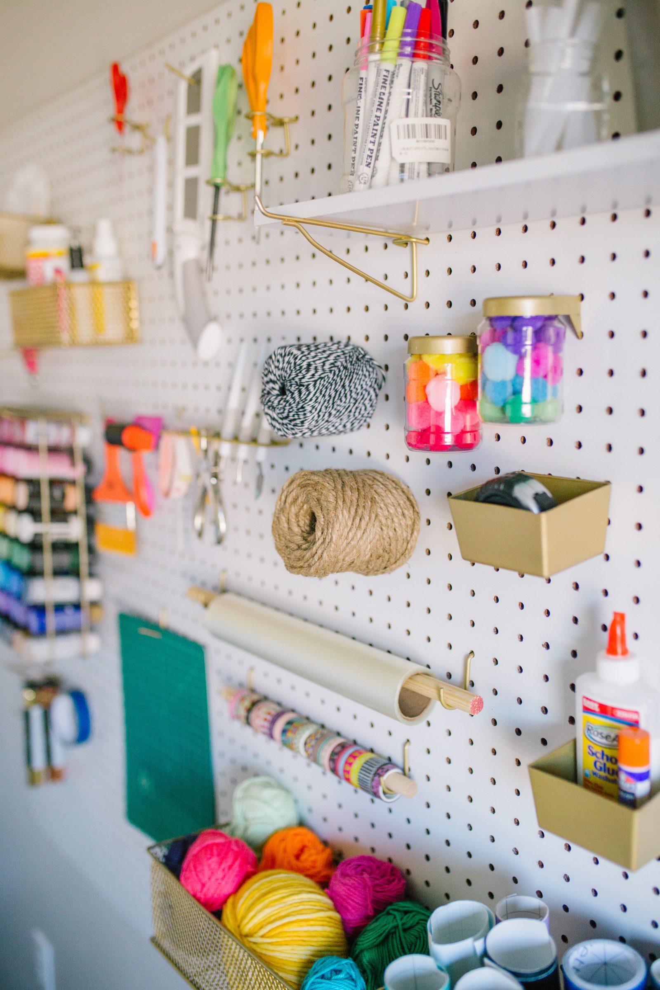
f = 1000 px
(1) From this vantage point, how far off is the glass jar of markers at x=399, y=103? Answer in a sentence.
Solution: I'd estimate 764 mm.
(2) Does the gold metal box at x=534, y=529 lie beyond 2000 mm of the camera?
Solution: no
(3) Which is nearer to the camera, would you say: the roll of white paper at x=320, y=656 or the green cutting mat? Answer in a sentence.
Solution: It looks like the roll of white paper is nearer.
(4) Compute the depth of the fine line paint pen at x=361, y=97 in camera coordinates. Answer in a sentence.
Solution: That's 784 mm.
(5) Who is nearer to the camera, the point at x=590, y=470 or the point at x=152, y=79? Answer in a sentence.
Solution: The closer one is the point at x=590, y=470.
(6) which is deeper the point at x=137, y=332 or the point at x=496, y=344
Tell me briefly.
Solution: Looks like the point at x=137, y=332.
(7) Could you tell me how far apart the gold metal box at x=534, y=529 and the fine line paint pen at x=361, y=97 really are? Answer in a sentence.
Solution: It's about 364 mm.
